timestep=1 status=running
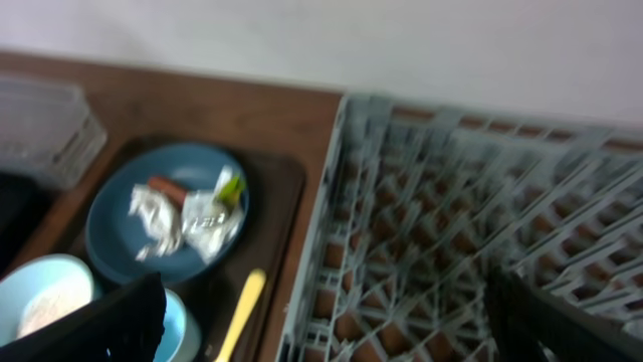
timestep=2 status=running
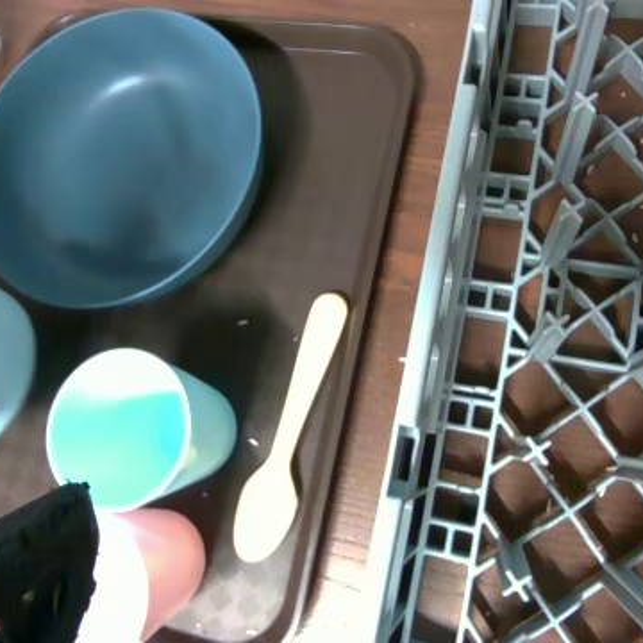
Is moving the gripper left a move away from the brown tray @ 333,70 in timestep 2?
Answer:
no
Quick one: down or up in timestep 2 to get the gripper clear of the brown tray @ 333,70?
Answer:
down
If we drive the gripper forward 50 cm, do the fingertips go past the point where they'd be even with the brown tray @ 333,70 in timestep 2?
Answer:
yes
